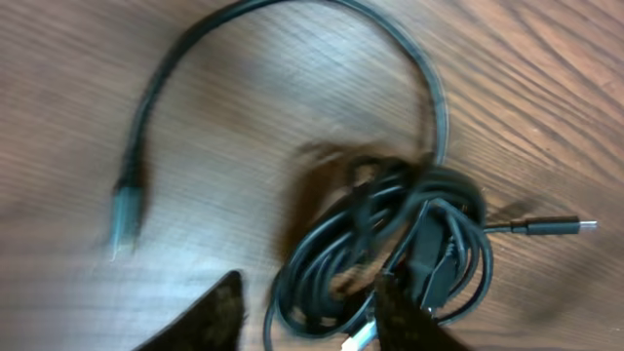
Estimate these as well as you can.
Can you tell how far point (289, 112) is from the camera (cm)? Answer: 13.9
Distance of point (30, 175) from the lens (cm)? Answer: 12.6
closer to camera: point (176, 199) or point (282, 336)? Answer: point (176, 199)
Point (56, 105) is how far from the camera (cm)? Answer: 12.0
